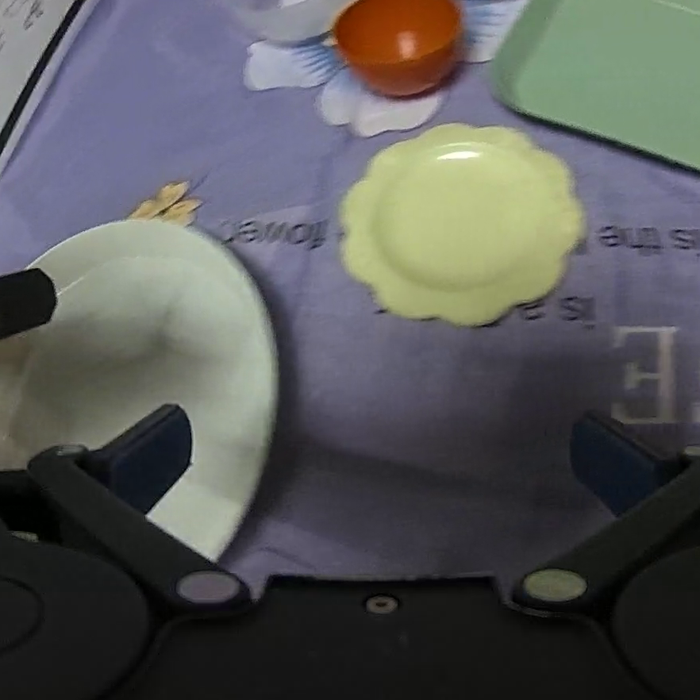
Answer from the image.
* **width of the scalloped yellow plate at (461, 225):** 4 in
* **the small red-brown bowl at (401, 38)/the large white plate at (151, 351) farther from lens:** the small red-brown bowl
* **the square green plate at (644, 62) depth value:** 11 in
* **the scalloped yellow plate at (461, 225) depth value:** 10 in
